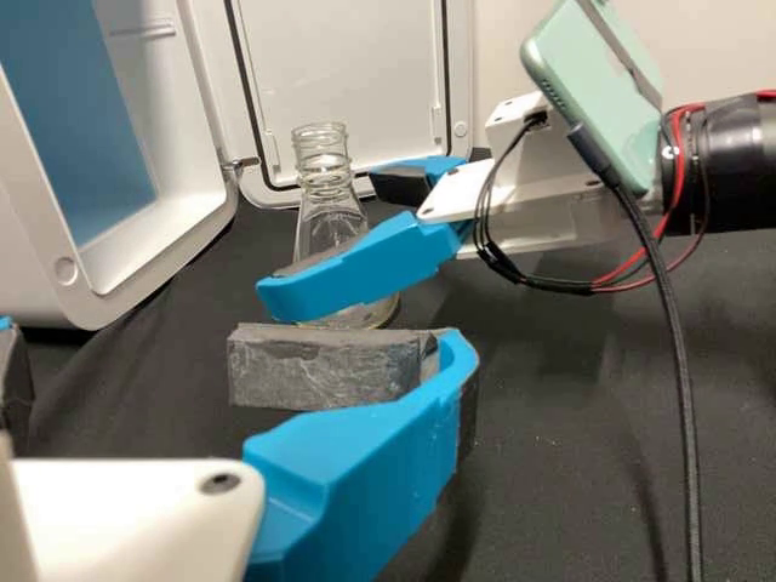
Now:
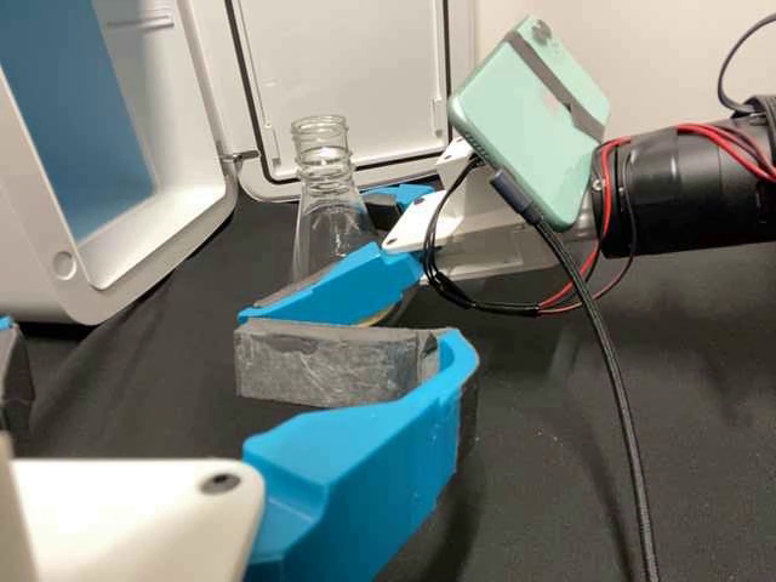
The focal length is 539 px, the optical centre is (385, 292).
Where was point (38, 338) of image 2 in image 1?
[39, 344]
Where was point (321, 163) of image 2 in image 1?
[321, 170]
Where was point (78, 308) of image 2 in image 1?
[79, 313]
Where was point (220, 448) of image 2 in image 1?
[218, 451]
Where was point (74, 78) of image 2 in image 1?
[77, 85]
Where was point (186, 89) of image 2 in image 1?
[187, 96]
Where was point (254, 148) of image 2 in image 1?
[254, 155]
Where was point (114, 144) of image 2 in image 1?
[116, 151]
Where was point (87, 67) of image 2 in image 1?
[90, 74]
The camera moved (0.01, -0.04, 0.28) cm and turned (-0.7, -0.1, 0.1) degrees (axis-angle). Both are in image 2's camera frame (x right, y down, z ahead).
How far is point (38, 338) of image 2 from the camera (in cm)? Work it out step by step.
Match in image 1: (39, 344)
Lens distortion: small
With the camera's turn undone = (39, 344) rotated by (0.7, 0.1, -0.1) degrees = (41, 338)
Parallax in x = 41 − 38 = 3 px, too small to triangulate
Depth by eye ≈ 39.6 cm
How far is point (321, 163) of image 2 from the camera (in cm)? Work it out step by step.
Match in image 1: (321, 170)
Lens distortion: small
With the camera's turn undone = (321, 170) rotated by (0.7, 0.1, -0.1) degrees = (322, 163)
Parallax in x = 322 − 321 = 1 px, too small to triangulate
Depth by eye ≈ 33.5 cm
